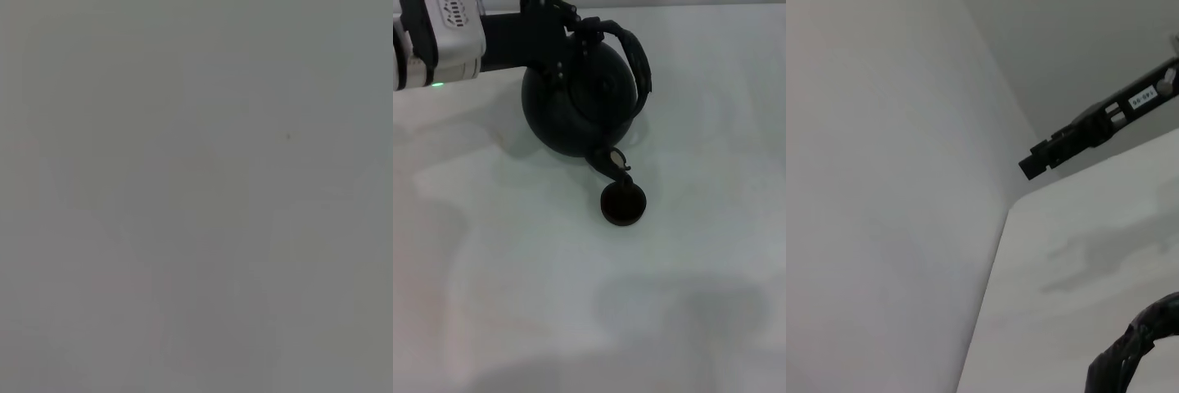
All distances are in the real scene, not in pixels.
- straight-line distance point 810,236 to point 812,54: 17.6 centimetres
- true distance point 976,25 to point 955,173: 33.7 centimetres
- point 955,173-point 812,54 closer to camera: point 812,54
